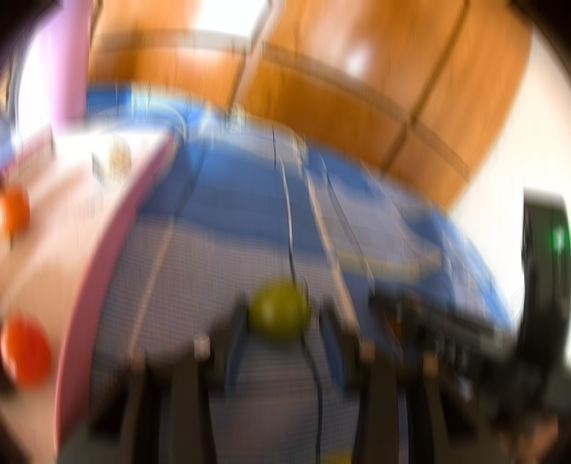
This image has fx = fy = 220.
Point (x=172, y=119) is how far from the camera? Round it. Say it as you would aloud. twenty-nine centimetres
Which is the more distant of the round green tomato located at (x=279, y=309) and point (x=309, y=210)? point (x=309, y=210)
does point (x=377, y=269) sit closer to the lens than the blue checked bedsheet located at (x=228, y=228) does no
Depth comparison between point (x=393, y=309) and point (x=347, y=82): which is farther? point (x=347, y=82)
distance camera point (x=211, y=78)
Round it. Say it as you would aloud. thirty centimetres
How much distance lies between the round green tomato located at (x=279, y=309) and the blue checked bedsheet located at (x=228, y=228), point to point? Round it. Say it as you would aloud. nine centimetres
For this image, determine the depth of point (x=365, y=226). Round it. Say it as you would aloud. twenty-six centimetres
